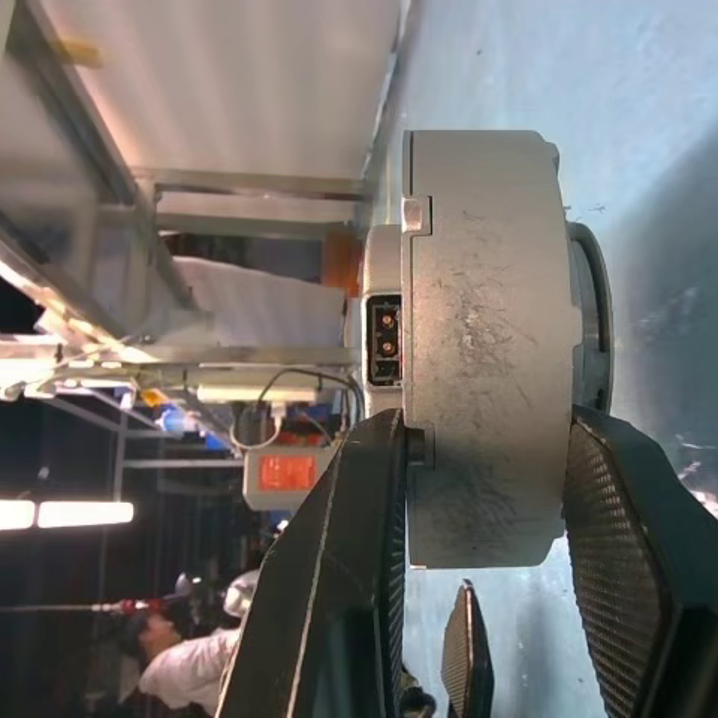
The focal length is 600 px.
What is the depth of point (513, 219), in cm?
9.7
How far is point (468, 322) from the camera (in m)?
0.09
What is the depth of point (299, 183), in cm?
99.5
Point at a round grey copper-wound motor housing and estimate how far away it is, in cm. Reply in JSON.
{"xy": [485, 320], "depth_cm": 9.1}
